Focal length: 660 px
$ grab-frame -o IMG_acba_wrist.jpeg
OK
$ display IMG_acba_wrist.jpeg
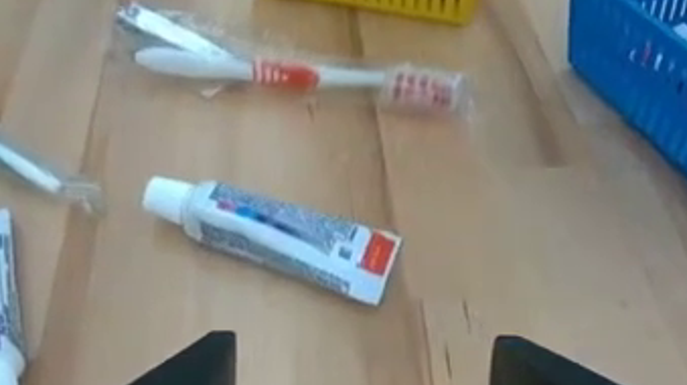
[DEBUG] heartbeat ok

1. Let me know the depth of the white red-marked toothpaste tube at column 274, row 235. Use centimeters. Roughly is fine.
Somewhere near 25 centimetres.
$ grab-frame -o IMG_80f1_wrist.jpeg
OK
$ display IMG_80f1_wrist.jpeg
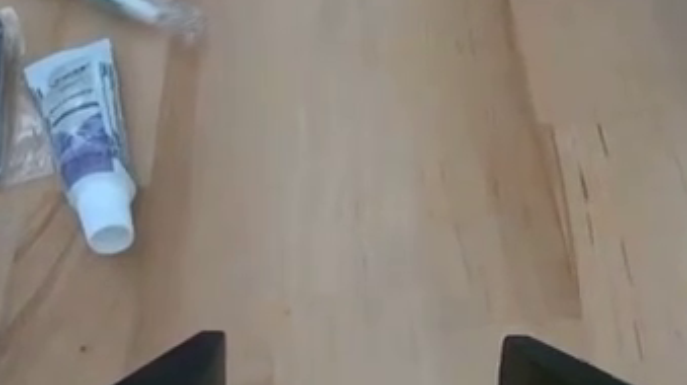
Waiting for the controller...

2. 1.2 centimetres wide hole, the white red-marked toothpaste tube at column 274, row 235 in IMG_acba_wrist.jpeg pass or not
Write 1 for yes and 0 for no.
0
